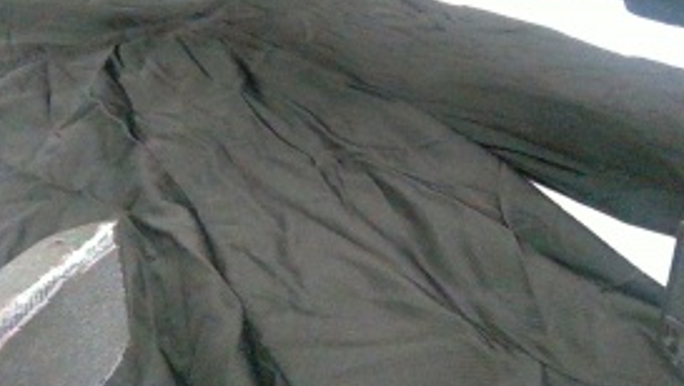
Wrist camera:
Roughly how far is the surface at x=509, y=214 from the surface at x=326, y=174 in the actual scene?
8.0 cm
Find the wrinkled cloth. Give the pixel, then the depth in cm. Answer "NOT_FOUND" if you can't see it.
x=342, y=214, 22.3 cm
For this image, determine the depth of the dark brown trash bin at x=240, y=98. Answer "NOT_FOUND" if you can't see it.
NOT_FOUND
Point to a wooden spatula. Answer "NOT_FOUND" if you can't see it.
NOT_FOUND
